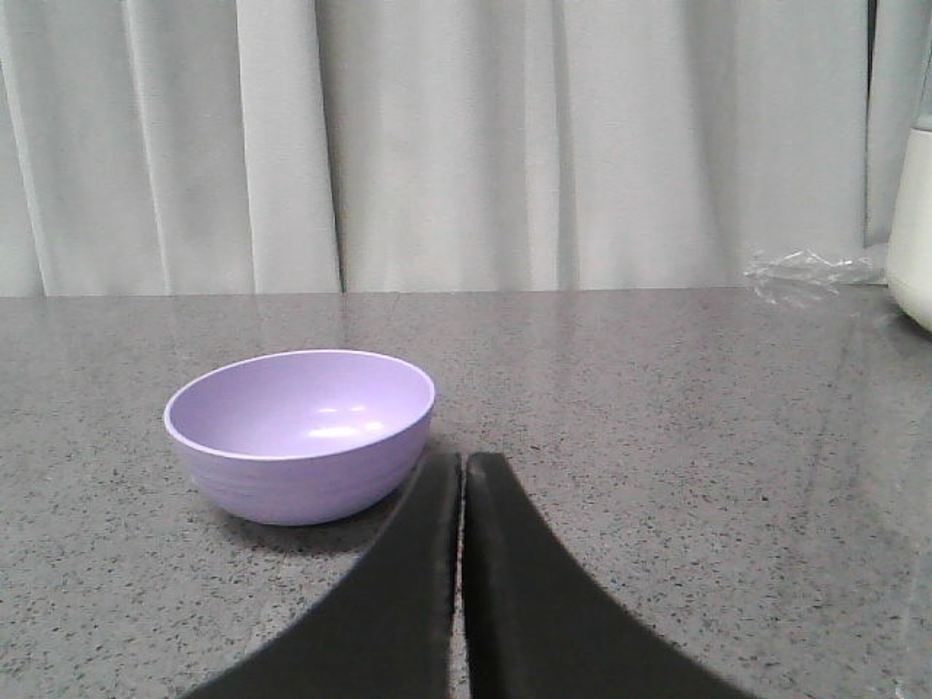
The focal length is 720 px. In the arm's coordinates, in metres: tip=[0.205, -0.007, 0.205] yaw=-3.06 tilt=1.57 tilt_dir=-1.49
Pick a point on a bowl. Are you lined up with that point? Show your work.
Bowl: at (302, 431)
Spot straight below the gripper: below the picture
Gap right in the picture ≈ -0.089 m
Gap up in the picture ≈ 0.266 m
Picture right, in the arm's axes = (cos(yaw), sin(yaw)) = (cos(-3.06), sin(-3.06)) = (-0.997, -0.082)
Picture up, in the arm's axes = (-sin(yaw), cos(yaw)) = (0.082, -0.997)
Move = gap right × picture right + gap up × picture up = -0.089 × (-0.997, -0.082) + 0.266 × (0.082, -0.997) = (0.111, -0.258) m
New position = tip + move = (0.205, -0.007) + (0.111, -0.258) = (0.316, -0.265) m
Distance to move = √(0.111² + (-0.258)²) = 0.281 m
Lined up (within 0.02 m)? 0.281 ≥ 0.02, so no
